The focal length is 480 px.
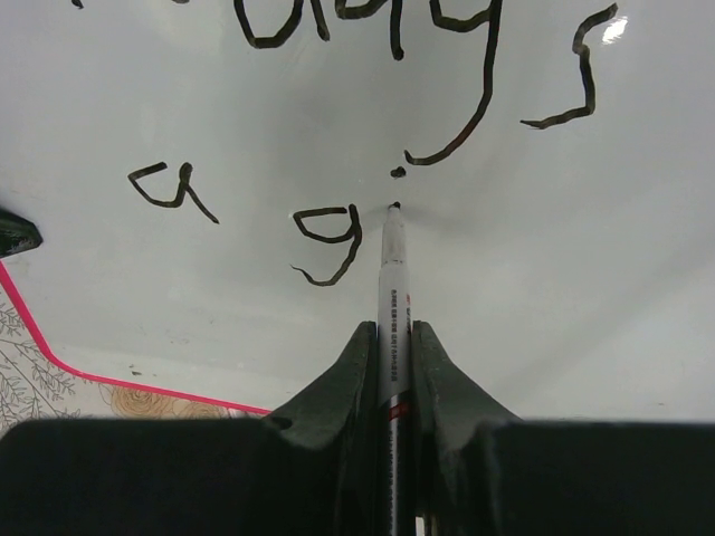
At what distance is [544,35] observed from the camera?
126 millimetres

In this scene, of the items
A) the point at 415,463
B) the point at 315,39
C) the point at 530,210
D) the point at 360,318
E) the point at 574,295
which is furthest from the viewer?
the point at 360,318

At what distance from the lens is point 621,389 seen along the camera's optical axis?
23.9 centimetres

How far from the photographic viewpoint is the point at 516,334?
0.219m

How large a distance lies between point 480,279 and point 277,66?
0.365ft

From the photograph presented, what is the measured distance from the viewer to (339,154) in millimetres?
164

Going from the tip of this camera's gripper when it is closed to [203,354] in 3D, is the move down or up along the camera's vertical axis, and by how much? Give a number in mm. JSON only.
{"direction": "down", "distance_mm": 28}

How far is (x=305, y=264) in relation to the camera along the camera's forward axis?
207mm

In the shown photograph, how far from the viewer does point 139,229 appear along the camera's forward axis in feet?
0.680

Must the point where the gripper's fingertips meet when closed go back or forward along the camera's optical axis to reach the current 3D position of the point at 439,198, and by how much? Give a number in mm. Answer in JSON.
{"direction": "forward", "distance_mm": 22}

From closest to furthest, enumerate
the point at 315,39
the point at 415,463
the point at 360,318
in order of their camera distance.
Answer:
the point at 415,463, the point at 315,39, the point at 360,318

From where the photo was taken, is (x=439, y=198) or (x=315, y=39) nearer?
(x=315, y=39)

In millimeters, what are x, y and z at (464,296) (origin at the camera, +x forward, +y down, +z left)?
(206, 12, -46)

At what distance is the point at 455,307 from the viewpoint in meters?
0.212

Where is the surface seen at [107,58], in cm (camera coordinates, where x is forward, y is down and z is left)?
(15.3, -6.3, 7.5)

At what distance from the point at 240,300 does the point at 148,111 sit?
0.316 feet

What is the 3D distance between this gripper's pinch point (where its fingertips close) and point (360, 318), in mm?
80

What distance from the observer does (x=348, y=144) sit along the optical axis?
161 millimetres

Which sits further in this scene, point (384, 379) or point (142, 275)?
point (142, 275)

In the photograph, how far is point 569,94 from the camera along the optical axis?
13.6 cm

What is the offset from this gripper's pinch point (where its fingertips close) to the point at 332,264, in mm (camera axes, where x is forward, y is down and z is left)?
(55, -22, 22)

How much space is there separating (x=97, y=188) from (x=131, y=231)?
23 mm

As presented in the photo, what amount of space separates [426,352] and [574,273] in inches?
4.07

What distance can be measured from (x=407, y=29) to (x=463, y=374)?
0.094m

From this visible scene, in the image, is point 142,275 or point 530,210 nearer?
point 530,210

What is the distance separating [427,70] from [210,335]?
0.585 feet

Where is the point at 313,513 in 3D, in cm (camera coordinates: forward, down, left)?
(5.6, 2.9, 0.5)
